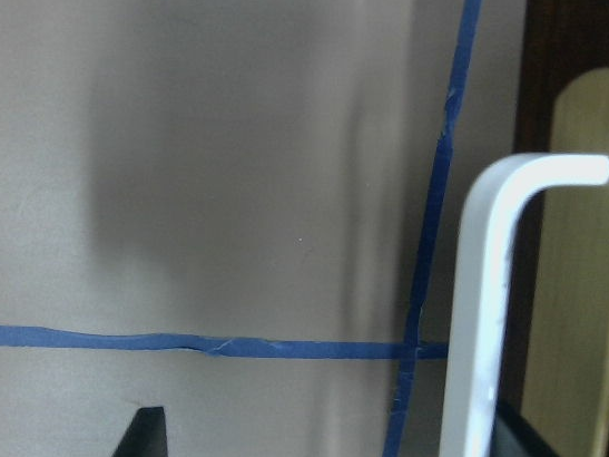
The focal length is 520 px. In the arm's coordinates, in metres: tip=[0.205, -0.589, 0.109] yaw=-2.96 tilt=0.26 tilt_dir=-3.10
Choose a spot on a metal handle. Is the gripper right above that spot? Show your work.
Metal handle: at (488, 328)
Going straight down, the gripper lands at: (245, 307)
Offset right in the picture ≈ 0.050 m
Offset up in the picture ≈ 0.026 m (as if seen from straight overhead; perspective puts the point's pixel below the landing spot)
Picture right, in the arm's axes = (cos(yaw), sin(yaw)) = (cos(-2.96), sin(-2.96)) = (-0.984, -0.181)
Picture up, in the arm's axes = (-sin(yaw), cos(yaw)) = (0.181, -0.984)
Move = offset right × picture right + offset up × picture up = 0.050 × (-0.984, -0.181) + 0.026 × (0.181, -0.984) = (-0.044, -0.035) m
Goal = tip + move = (0.205, -0.589) + (-0.044, -0.035) = (0.161, -0.624) m
Distance to move = √((-0.044)² + (-0.035)²) = 0.056 m
Lined up (within 0.02 m)? 0.056 ≥ 0.02, so no
